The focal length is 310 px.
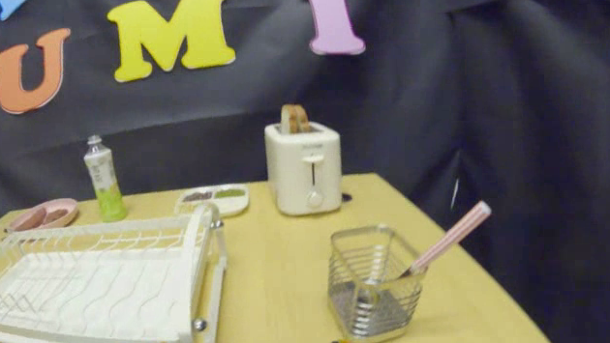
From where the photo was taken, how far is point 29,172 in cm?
69.3

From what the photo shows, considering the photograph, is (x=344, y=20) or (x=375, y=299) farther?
(x=344, y=20)

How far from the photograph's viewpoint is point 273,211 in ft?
2.048

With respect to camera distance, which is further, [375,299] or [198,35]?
[198,35]

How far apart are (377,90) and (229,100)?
0.418 meters

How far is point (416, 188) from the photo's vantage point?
965 millimetres

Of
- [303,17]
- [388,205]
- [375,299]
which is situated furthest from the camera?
[303,17]

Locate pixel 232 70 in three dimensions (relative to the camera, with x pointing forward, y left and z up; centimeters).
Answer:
(79.1, 18.1, 32.3)

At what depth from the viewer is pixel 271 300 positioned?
0.325 meters

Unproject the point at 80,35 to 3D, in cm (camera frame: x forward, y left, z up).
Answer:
(65.3, 61.2, 51.6)

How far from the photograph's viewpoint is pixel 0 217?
0.682m

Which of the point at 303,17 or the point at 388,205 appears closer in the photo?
the point at 388,205

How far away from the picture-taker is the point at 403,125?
91.4 centimetres

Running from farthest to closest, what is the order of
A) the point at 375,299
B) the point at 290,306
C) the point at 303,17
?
the point at 303,17
the point at 290,306
the point at 375,299

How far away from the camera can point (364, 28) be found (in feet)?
2.707

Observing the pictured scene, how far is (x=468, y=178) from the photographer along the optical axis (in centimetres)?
89.7

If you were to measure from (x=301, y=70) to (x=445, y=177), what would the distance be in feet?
1.917

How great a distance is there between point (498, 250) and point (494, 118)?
1.382 ft

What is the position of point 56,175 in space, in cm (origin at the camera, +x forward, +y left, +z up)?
(72.4, 73.6, 2.9)

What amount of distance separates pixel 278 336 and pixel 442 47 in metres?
1.003

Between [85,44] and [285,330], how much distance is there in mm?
957

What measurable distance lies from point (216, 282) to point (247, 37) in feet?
2.390

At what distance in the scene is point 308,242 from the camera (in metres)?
0.480
